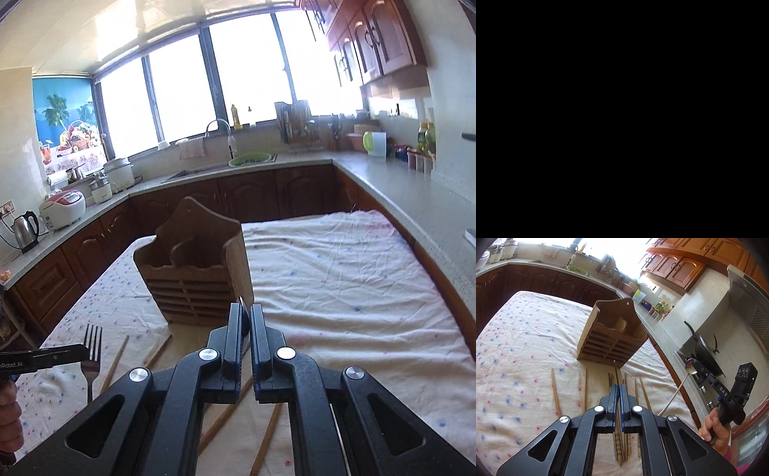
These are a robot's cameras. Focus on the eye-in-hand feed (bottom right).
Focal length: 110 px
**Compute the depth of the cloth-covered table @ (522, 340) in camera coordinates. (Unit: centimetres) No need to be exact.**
The cloth-covered table @ (522, 340) lies at roughly 21 centimetres from the camera.

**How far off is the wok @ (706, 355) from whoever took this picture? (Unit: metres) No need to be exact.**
The distance from the camera to the wok @ (706, 355) is 0.53 metres.

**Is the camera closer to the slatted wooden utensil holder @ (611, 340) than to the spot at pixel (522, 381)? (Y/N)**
N

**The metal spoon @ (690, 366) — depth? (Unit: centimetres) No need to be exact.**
The depth of the metal spoon @ (690, 366) is 22 centimetres.

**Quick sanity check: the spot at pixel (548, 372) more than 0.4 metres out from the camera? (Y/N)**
N

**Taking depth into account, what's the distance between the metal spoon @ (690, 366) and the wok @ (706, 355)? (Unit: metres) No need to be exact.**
The distance of the metal spoon @ (690, 366) from the wok @ (706, 355) is about 0.50 metres.

